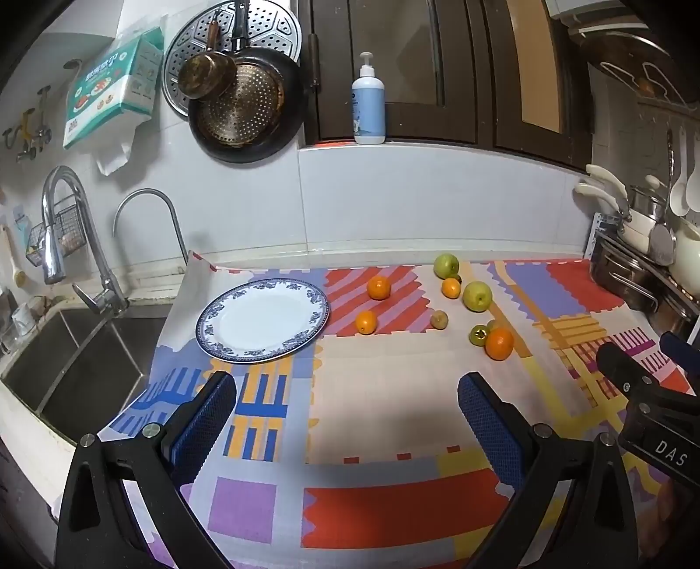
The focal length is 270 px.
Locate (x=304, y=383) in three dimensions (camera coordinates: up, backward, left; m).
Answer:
(-0.102, -0.307, 0.051)

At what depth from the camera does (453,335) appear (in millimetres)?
362

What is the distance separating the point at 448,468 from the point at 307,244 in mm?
453

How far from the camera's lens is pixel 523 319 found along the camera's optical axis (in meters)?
0.38

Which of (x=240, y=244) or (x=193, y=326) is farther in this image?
(x=240, y=244)

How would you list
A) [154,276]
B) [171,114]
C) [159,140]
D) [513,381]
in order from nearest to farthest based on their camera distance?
[513,381] → [171,114] → [159,140] → [154,276]

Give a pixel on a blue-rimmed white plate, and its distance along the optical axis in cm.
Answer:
(263, 321), 41.0 cm

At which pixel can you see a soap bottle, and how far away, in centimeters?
(369, 105), 38.5 centimeters

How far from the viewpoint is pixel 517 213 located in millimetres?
480

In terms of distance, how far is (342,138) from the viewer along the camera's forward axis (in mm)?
472

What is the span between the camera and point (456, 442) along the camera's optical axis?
8.89 inches

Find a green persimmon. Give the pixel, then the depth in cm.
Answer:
[479,335], 33.1 cm

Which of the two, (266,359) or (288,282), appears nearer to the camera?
(266,359)

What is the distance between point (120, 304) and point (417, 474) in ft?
2.29

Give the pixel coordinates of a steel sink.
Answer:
[75, 363]

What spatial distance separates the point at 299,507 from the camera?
18.0cm

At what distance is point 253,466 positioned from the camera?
0.700 ft

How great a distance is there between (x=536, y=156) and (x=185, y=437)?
0.74m

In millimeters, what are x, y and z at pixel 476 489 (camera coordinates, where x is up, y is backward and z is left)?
(-175, -178, -118)

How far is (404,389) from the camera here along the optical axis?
0.29 metres

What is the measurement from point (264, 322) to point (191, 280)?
0.569ft
